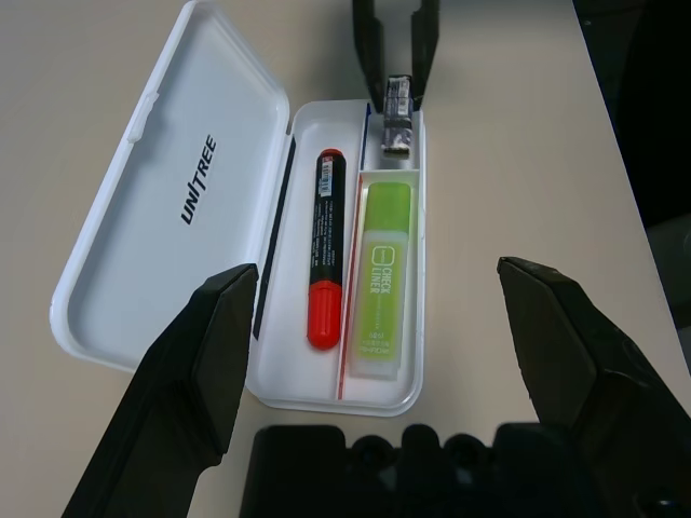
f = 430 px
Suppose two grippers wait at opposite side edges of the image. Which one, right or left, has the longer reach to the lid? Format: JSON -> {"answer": "right"}
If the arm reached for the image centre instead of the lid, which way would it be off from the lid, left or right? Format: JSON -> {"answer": "right"}
